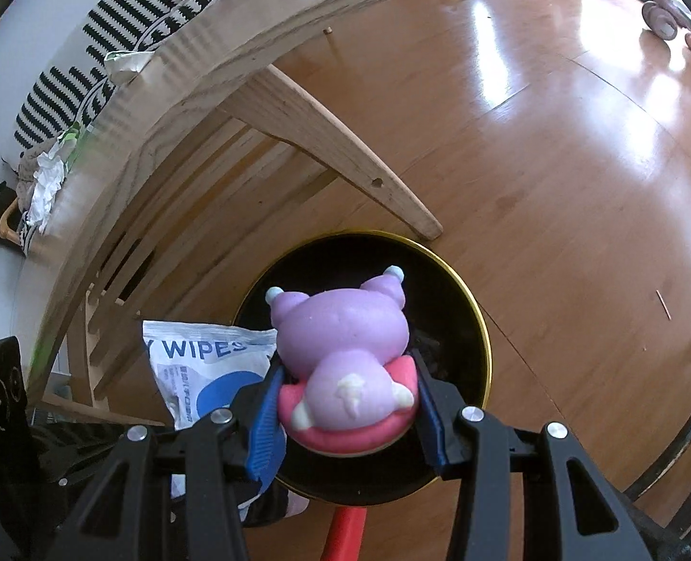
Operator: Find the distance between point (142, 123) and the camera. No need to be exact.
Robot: 13 cm
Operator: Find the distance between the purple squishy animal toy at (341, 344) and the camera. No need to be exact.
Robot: 10 cm
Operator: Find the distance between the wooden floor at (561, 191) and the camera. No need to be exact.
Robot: 49 cm
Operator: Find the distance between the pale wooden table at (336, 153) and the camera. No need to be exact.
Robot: 29 cm
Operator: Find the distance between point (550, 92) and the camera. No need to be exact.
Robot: 55 cm
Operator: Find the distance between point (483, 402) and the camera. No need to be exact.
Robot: 22 cm
